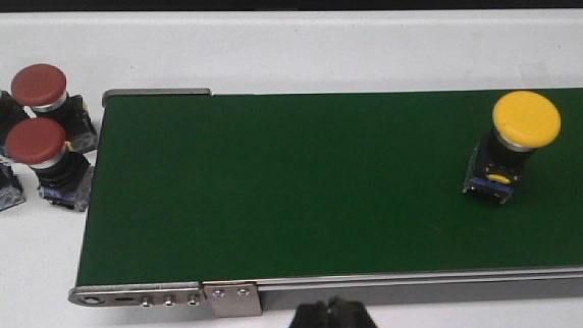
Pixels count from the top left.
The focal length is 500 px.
From the image, the width of the yellow button at pixel (526, 117) is estimated at 4 cm.
distance from the yellow button at pixel (526, 117) to the red button at pixel (39, 84) is roughly 33 cm
